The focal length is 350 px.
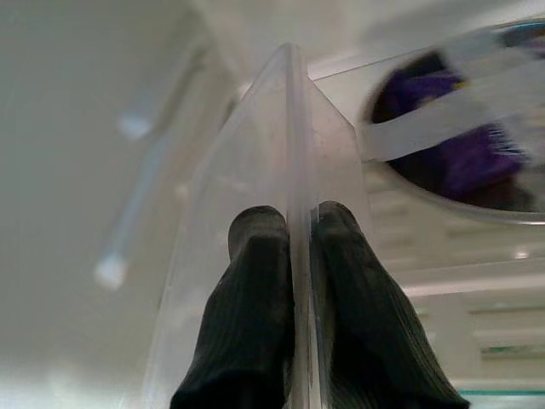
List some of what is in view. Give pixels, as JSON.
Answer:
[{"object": "clear plastic container", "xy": [255, 171]}]

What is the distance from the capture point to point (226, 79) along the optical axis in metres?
0.34

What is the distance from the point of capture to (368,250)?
0.08 m

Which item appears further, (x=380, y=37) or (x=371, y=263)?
(x=380, y=37)

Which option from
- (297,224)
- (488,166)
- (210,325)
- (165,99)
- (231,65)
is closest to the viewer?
(210,325)

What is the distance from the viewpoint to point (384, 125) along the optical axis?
23.0cm

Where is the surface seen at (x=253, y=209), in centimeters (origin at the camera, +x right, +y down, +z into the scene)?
(-0.5, 0.3, 9.5)

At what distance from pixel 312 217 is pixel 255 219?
0.58 inches

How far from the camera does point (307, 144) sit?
10.6 centimetres

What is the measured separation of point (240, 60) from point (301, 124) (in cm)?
26.1

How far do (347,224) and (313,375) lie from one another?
0.114ft

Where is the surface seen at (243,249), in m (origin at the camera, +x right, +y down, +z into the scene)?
(-0.006, 0.011, 0.075)

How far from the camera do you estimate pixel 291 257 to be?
79mm

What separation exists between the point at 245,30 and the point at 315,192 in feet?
0.91

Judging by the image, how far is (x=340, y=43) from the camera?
32.3cm

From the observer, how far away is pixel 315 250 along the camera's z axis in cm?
7.8

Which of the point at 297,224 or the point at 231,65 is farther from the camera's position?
the point at 231,65

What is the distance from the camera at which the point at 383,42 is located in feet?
1.04
